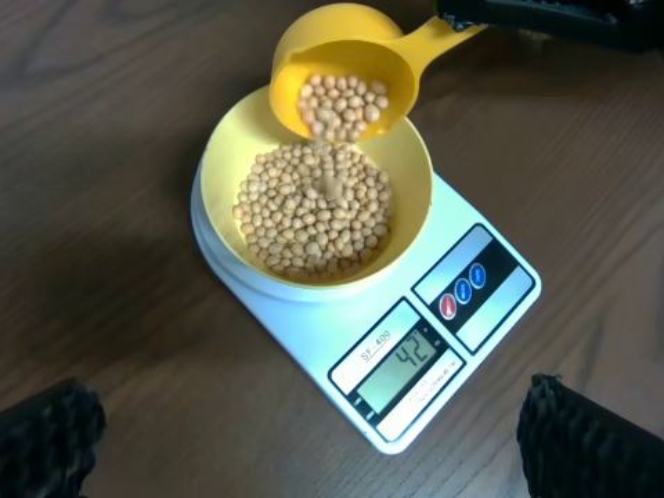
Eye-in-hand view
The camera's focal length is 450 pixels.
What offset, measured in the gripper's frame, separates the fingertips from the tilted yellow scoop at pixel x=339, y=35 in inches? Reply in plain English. That's 0.4 inches to the right, 2.8 inches up and 5.5 inches forward.
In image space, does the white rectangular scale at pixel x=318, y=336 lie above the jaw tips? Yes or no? Yes.
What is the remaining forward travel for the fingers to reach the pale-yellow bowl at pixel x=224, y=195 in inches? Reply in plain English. Close to 6.8 inches.
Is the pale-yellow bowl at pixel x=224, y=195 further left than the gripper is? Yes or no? Yes.
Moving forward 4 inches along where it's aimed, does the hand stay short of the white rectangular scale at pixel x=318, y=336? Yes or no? Yes.
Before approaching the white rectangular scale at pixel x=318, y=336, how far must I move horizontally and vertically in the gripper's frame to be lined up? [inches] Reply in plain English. The alignment correction needed for the white rectangular scale at pixel x=318, y=336 in the tool frame is 0.1 inches to the right and 3.6 inches down.
